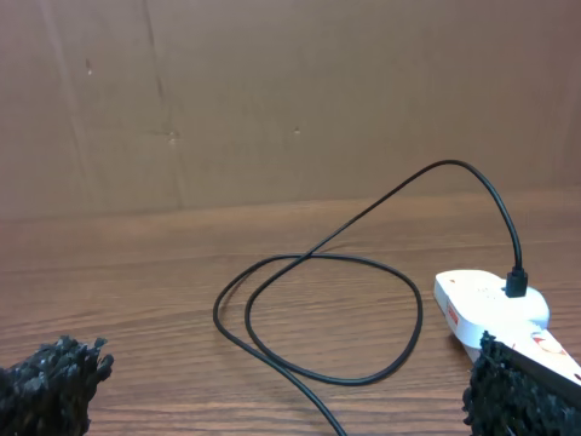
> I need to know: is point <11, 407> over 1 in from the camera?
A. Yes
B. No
A
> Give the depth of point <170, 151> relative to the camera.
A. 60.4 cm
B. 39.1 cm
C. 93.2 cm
A
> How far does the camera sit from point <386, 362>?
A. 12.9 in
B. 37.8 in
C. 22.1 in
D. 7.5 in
A
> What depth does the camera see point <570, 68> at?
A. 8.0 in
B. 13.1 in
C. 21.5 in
C
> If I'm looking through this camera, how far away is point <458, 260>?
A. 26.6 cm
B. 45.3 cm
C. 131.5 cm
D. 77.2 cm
B
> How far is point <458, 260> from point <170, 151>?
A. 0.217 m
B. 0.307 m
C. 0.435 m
C
